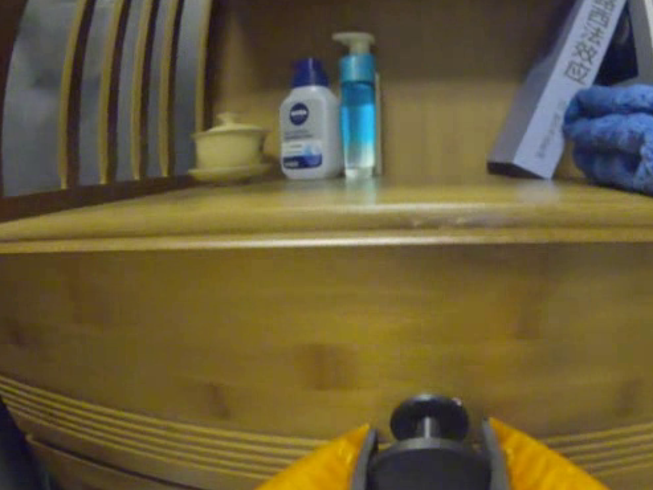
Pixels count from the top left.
Pixel (558, 76) and pixel (362, 98): how much farther off is the second one? Roughly is fine. Reply in plain English.
Answer:
13 cm behind.
please estimate depth for pixel (297, 379)
Roughly is fine. Reply in plain English.
Answer:
The depth is 15 cm.
From the camera, how far is pixel (566, 43)? Roughly is fine. Reply in plain English.
Answer:
About 28 cm.
